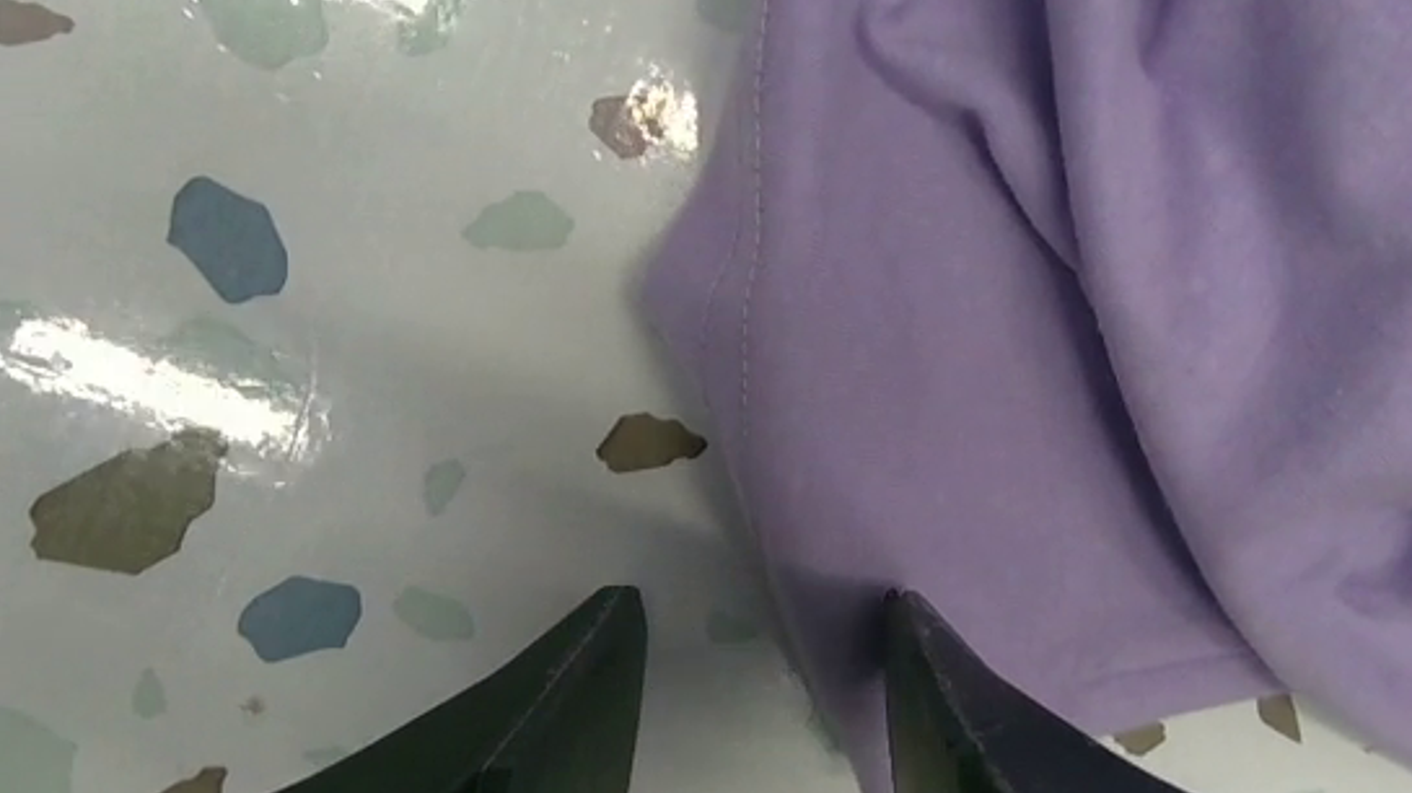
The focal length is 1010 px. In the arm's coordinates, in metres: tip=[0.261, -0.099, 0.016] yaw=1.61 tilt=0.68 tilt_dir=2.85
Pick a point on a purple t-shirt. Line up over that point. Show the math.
Purple t-shirt: at (1141, 273)
Spot straight below the gripper: (746, 595)
Gap right in the image ≈ 0.053 m
Gap up in the image ≈ 0.050 m
Image right, in the arm's axes = (cos(yaw), sin(yaw)) = (cos(1.61), sin(1.61)) = (-0.039, 0.999)
Image up, in the arm's axes = (-sin(yaw), cos(yaw)) = (-0.999, -0.039)
Move = gap right × image right + gap up × image up = 0.053 × (-0.039, 0.999) + 0.050 × (-0.999, -0.039) = (-0.052, 0.051) m
Target = tip + move = (0.261, -0.099) + (-0.052, 0.051) = (0.209, -0.048) m
Distance to move = √((-0.052)² + 0.051²) = 0.073 m
Already lined up (within 0.02 m)? 0.073 ≥ 0.02, so no
